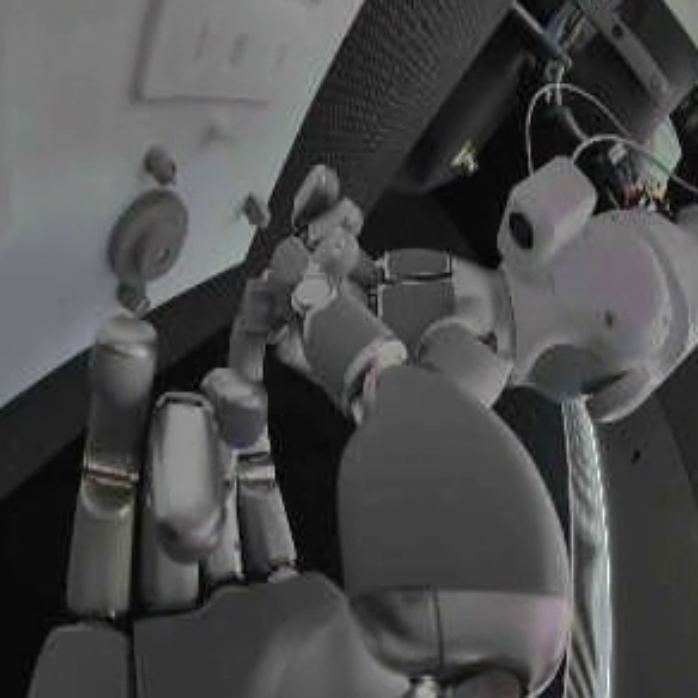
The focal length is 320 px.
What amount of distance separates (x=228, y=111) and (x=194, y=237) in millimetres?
94

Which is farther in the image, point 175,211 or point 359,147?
point 359,147

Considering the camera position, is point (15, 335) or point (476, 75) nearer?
point (15, 335)

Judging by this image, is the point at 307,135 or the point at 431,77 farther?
the point at 431,77

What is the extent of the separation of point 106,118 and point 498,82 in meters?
1.340

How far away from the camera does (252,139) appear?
0.222 m

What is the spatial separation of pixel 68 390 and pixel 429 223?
2.402 meters

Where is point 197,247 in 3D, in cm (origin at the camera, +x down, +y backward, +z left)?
(-7.4, -25.4, 12.9)

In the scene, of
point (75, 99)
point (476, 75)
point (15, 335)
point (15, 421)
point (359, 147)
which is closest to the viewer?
point (75, 99)

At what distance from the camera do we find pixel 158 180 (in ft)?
0.498

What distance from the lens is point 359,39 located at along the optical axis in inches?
9.31

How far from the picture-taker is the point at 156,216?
0.168 meters

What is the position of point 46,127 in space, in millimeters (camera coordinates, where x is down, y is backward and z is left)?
(-80, -83, 120)

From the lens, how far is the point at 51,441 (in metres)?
0.212

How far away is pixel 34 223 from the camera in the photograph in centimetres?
10.2

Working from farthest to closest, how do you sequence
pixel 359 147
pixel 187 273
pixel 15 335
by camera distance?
pixel 359 147 > pixel 187 273 > pixel 15 335

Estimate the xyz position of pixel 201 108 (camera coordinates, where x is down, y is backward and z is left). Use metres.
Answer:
(-0.118, -0.160, 0.082)

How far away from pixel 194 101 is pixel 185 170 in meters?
0.043

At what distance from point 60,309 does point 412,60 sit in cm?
41.6

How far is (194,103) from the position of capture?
0.499 feet

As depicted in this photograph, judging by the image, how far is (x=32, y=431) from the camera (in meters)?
0.179

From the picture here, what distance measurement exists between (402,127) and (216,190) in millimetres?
377

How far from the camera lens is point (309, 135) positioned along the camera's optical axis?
11.42 inches
